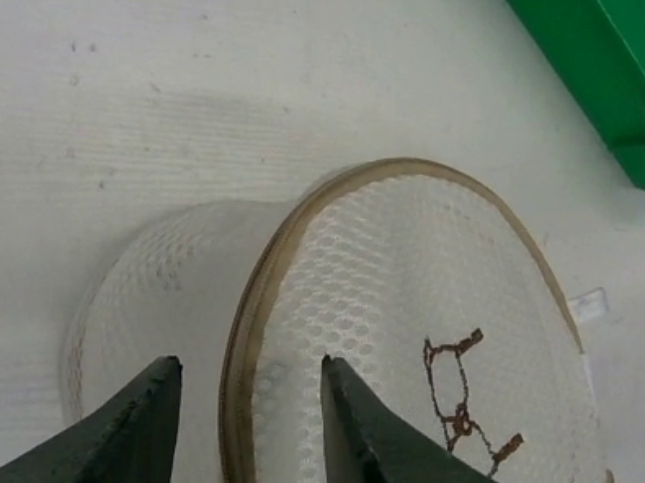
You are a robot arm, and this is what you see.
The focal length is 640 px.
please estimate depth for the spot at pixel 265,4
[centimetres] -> About 30 centimetres
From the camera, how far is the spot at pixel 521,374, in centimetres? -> About 22 centimetres
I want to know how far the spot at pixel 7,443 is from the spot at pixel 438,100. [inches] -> About 11 inches
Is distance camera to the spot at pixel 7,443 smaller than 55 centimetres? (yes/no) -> Yes
